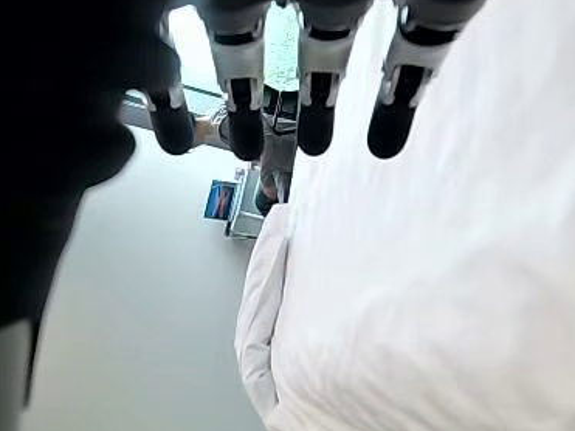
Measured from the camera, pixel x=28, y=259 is 6.3 cm away.
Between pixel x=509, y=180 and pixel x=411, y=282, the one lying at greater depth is pixel x=411, y=282.
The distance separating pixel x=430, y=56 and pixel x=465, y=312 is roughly 22.8 cm.
